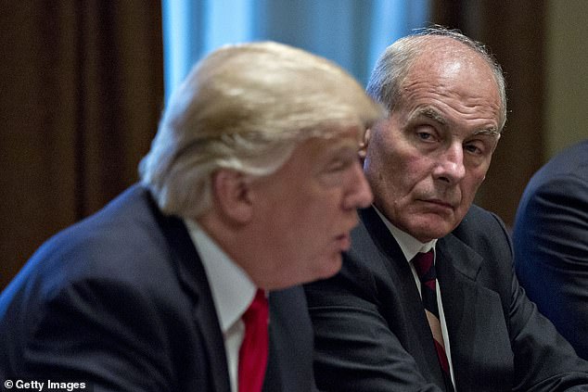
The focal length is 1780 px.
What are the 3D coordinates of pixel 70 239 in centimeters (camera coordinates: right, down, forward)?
(-37, 7, 294)

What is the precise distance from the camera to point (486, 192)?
28.4 feet

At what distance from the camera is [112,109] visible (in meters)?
6.78

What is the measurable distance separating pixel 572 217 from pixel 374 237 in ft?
3.76

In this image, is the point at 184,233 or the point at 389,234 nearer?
the point at 184,233

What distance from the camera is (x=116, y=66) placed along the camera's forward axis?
6738 mm

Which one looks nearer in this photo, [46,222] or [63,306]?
[63,306]

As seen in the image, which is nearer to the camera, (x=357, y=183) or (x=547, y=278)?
(x=357, y=183)

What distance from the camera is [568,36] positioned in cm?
915

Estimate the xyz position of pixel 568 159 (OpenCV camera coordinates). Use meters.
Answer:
(0.86, -0.11, 5.61)

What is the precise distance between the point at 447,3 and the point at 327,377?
4600 mm

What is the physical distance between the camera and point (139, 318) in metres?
2.81

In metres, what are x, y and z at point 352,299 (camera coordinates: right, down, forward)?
(0.14, 0.24, 4.18)

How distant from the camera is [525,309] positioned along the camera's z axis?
197 inches

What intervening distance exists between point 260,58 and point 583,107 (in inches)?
260

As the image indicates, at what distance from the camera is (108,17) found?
6.71m

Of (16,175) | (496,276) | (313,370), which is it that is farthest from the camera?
(16,175)

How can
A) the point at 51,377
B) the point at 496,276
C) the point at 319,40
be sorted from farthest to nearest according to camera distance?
the point at 319,40 > the point at 496,276 > the point at 51,377

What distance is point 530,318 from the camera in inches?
196

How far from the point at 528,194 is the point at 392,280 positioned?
1267 mm

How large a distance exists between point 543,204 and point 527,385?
0.80 meters

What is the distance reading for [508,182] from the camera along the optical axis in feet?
28.3

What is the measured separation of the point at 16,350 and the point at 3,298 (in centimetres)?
26
